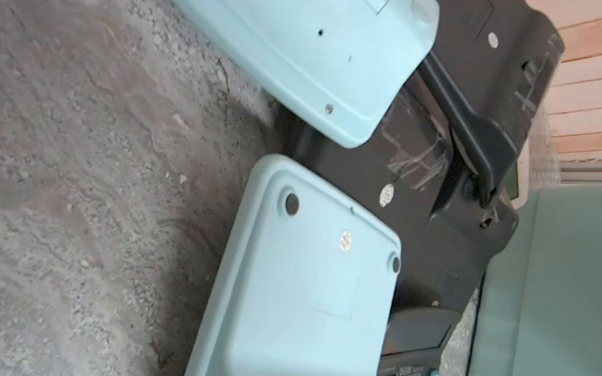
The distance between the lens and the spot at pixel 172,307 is 16.0 cm.
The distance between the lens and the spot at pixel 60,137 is 12.5 cm.
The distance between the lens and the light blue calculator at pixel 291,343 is 15.8 cm.
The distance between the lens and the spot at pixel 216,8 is 15.0 cm.
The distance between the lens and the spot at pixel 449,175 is 28.3 cm.
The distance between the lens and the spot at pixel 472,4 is 26.6 cm.
